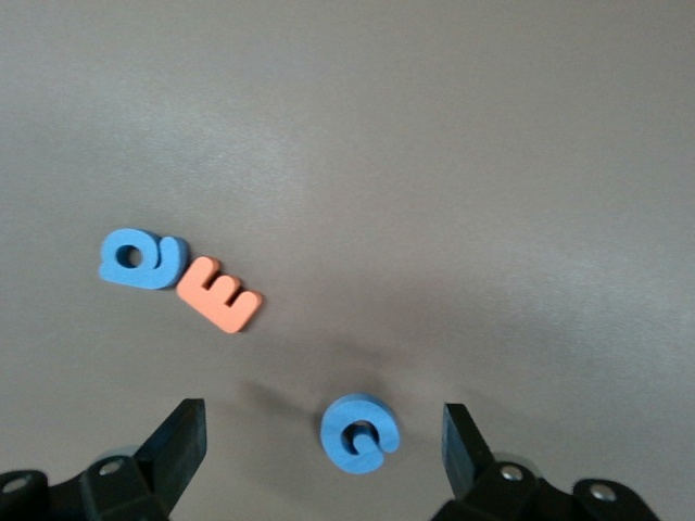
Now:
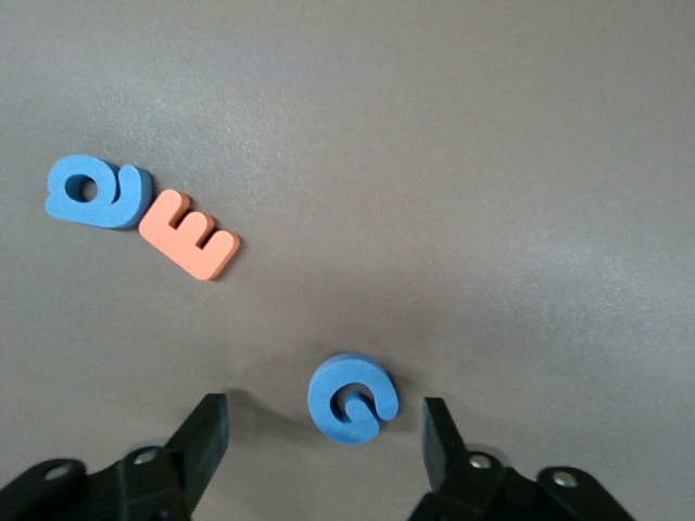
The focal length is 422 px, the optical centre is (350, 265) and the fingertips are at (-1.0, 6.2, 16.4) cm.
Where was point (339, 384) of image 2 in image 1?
[348, 421]
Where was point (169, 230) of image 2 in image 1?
[202, 291]
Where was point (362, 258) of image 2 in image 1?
[372, 300]
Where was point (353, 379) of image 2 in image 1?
[360, 417]
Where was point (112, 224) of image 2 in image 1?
[154, 286]
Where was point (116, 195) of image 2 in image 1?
[158, 262]
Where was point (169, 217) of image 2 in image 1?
[202, 280]
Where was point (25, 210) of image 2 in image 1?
[81, 274]
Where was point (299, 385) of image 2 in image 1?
[313, 421]
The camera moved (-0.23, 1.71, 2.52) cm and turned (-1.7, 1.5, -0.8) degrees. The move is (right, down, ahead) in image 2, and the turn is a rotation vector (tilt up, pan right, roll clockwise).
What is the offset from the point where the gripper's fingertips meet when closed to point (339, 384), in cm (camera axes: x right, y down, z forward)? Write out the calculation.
In image 1: (348, 421)
Lens distortion: small
With the camera's turn undone = (348, 421) rotated by (1.7, -1.5, 0.8) degrees = (335, 407)
Parallax in y = 407 − 384 = 23 px
Pixels from centre = 407 − 265 = 142 px
Depth = (focal length × move down − pixels from centre × move ahead) / parallax = (422 × 1.71 − 142 × 2.52) / 23 = (721.62 − 357.84) / 23 = 363.78 / 23 = 15.8 cm
Right of the camera = (x − centre x) × depth / focal length = (339 − 350) × 15.8 / 422 = -0.4 cm
Down from the camera = (y − centre y) × depth / focal length = (384 − 265) × 15.8 / 422 = 4.5 cm
From the fingertips = (right, down, depth) − fingertips = (-0.4, 4.5, 15.8) − (-1.0, 6.2, 16.4) = (0.6, -1.7, -0.6) cm
Between the fingers? maybe
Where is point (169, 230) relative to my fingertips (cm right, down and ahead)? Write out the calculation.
In image 1: (202, 291)
Lens distortion: small
With the camera's turn undone = (202, 291) rotated by (1.7, -1.5, 0.8) degrees = (189, 276)
Parallax in y = 276 − 230 = 46 px
Pixels from centre = 276 − 265 = 11 px
Depth = (focal length × move down − pixels from centre × move ahead) / parallax = (422 × 1.71 − 11 × 2.52) / 46 = (721.62 − 27.72) / 46 = 693.9 / 46 = 15.1 cm
Right of the camera = (x − centre x) × depth / focal length = (169 − 350) × 15.1 / 422 = -6.5 cm
Down from the camera = (y − centre y) × depth / focal length = (230 − 265) × 15.1 / 422 = -1.3 cm
From the fingertips = (right, down, depth) − fingertips = (-6.5, -1.3, 15.1) − (-1.0, 6.2, 16.4) = (-5.5, -7.5, -1.3) cm
Between the fingers? no
